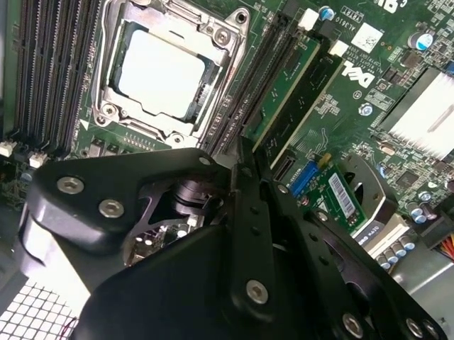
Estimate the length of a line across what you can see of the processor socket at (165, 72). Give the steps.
Physical span ≈ 7.8 cm
Edges: (99, 64), (231, 80)
Apparent span = √((231 − 99)² + (80 − 64)²) = 133 px
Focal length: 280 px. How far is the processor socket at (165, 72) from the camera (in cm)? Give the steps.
Depth = focal length × physical span / apparent span = 280 × 7.8 / 133 = 16.4 cm
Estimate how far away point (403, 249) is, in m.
0.227
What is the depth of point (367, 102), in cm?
17.2
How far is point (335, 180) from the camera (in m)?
0.164
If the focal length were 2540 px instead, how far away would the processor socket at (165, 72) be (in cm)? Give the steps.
Depth = focal length × physical span / apparent span = 2540 × 7.8 / 133 = 149.0 cm
